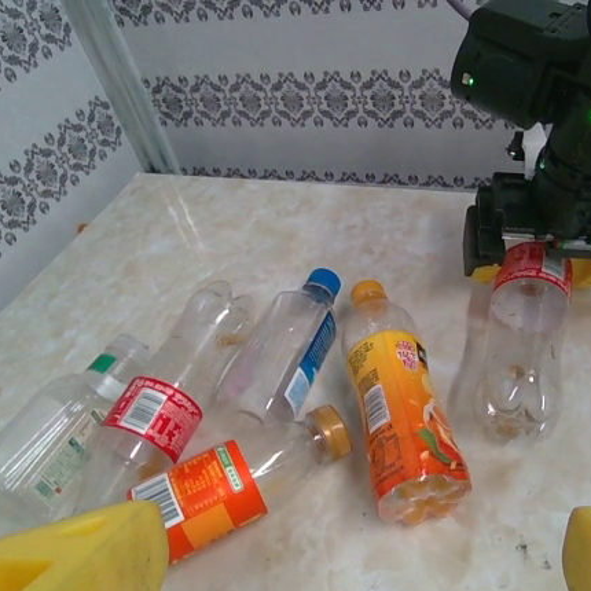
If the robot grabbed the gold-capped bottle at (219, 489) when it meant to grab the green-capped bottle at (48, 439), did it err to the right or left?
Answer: right
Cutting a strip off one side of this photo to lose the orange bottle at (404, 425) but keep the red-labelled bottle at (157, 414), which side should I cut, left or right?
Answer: right
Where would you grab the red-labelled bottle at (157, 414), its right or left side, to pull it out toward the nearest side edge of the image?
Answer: left
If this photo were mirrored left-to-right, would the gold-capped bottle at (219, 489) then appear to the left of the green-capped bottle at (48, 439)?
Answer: yes
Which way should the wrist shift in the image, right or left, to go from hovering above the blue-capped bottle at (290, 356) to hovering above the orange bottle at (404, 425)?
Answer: right
